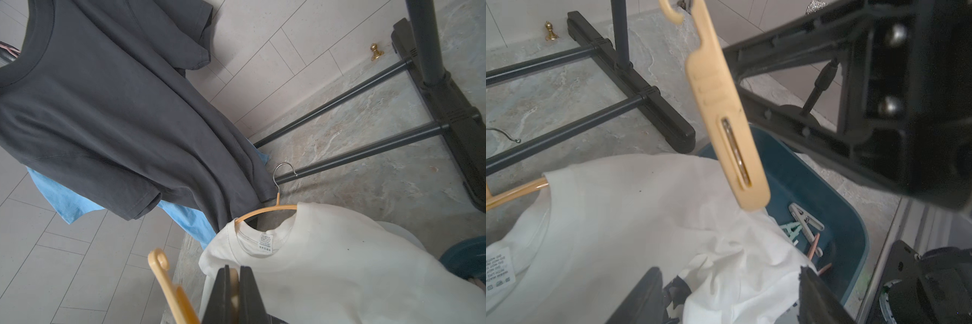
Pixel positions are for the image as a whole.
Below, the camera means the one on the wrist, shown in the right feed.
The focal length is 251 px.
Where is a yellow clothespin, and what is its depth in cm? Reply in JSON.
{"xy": [721, 91], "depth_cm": 8.3}
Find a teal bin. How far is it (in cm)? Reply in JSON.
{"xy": [845, 206], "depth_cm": 35.8}
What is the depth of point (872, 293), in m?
0.347
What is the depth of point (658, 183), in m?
0.256
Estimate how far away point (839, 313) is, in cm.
6.9
